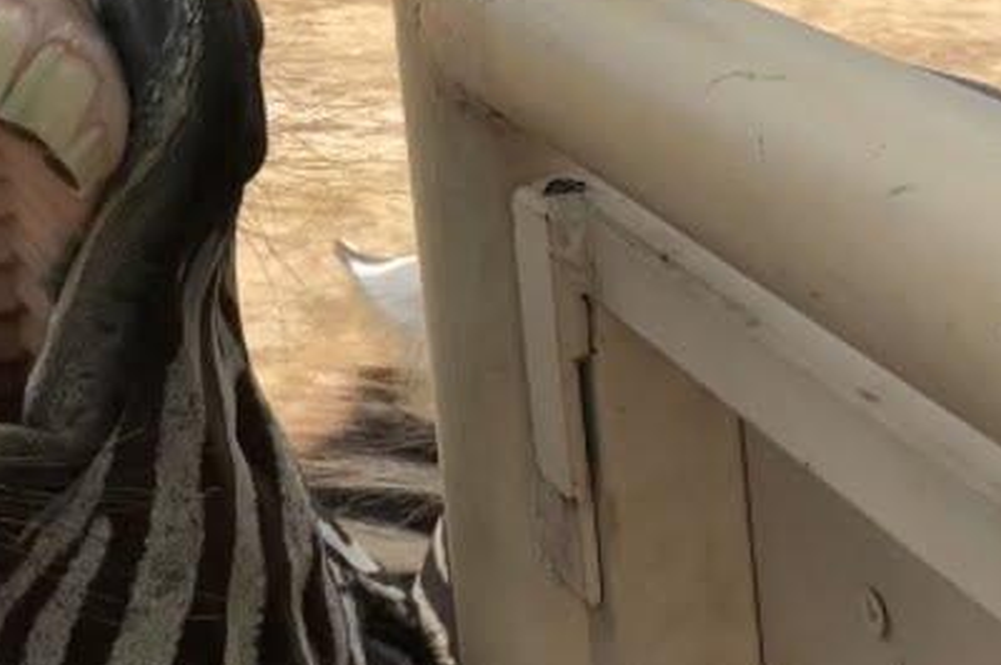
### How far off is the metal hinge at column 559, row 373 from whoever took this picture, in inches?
36.4 inches

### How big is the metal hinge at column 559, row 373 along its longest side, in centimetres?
12.0 centimetres

